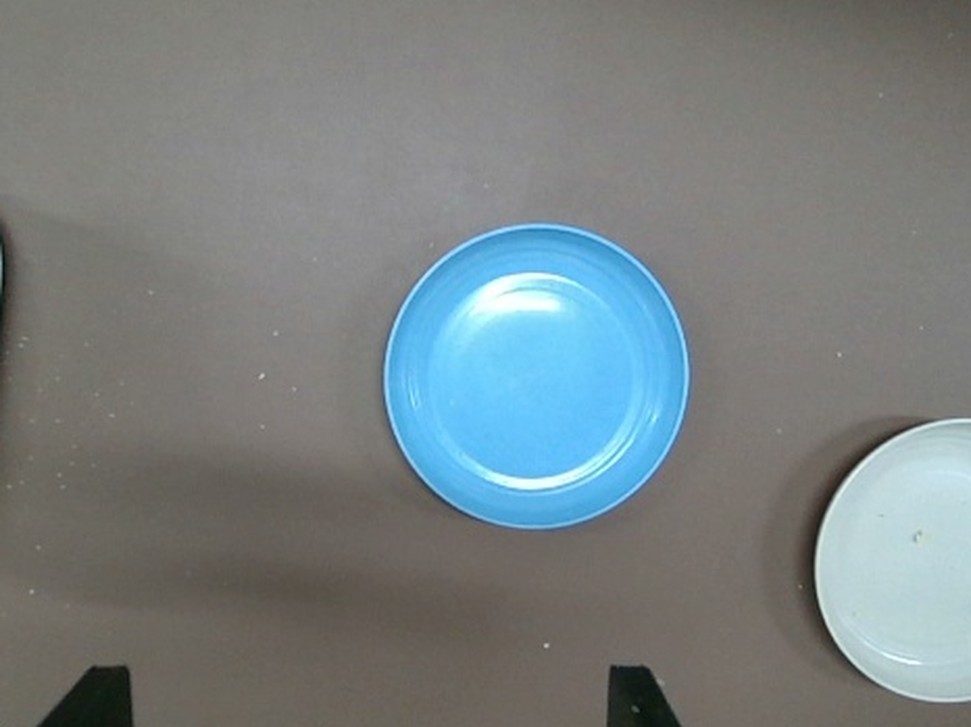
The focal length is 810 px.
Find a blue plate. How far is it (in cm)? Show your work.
Location: (534, 363)
Opposite edges: (384, 377), (688, 377)
Apparent span = 688 - 384 = 304 px
Real span ≈ 20.0 cm
Depth = focal length * real span / apparent span = 810 * 20.0 / 304 = 53.3 cm
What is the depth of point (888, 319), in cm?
55.4
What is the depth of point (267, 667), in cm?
55.5
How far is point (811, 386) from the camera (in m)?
0.56
